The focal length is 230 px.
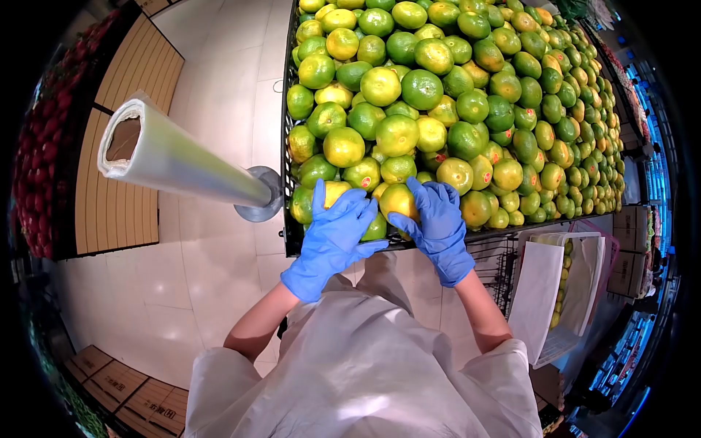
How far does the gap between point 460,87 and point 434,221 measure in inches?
9.43

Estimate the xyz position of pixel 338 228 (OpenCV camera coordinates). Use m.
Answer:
(-0.014, 0.007, 0.307)

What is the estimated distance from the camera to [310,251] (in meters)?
0.314

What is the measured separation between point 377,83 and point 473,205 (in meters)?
0.260

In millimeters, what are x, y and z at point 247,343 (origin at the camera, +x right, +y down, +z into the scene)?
(-163, 192, 296)

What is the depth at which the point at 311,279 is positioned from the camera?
0.303m

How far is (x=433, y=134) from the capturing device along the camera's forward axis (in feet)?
1.032

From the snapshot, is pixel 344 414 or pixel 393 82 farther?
pixel 393 82

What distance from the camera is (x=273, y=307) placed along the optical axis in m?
0.310

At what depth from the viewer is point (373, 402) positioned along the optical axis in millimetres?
159

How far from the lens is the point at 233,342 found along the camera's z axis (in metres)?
0.296

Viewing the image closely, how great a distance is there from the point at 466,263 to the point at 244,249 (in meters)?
1.308

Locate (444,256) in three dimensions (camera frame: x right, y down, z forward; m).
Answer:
(0.133, 0.045, 0.290)

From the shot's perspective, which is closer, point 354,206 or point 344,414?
point 344,414

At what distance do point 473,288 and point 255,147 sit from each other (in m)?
1.397

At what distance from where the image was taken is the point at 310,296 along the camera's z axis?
31.2 cm

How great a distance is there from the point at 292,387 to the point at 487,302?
0.955 feet

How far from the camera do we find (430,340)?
0.336m

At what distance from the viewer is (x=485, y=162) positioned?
0.336 meters

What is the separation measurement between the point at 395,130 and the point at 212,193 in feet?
0.816
